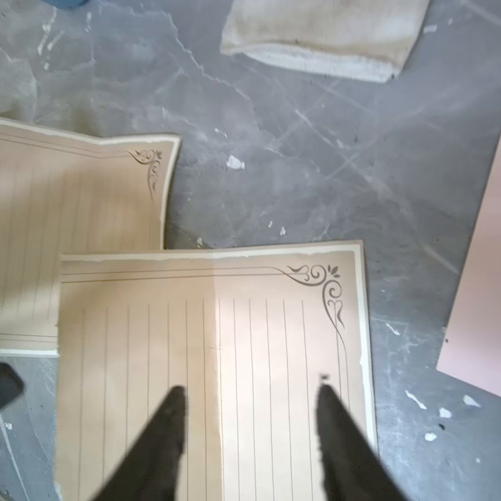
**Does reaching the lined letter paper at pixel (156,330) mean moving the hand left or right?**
left

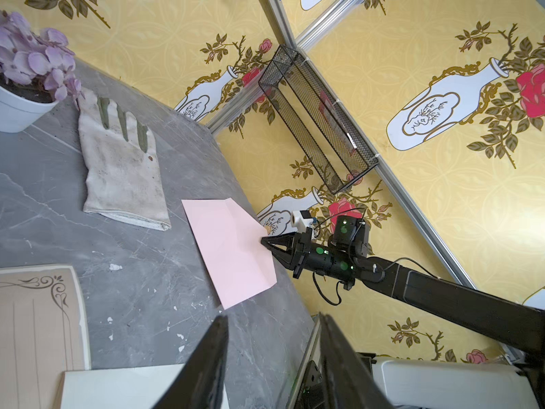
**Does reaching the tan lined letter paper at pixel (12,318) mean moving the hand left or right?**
left

